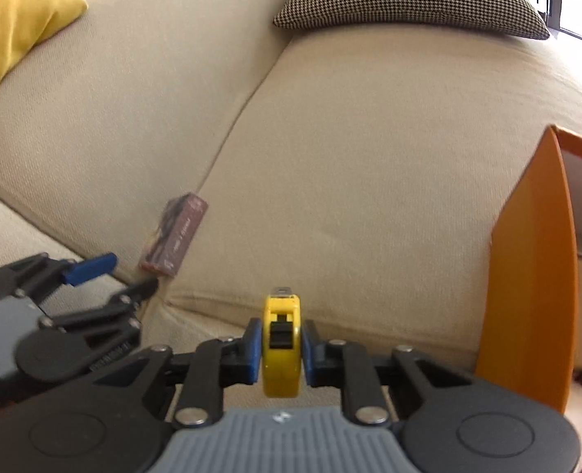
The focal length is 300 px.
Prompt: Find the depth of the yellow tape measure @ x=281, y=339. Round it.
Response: 12 centimetres.

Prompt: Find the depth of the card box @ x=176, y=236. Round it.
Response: 30 centimetres.

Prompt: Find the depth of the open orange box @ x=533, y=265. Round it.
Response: 12 centimetres.

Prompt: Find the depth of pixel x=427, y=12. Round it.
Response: 39 centimetres.

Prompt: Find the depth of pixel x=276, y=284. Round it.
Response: 25 centimetres.

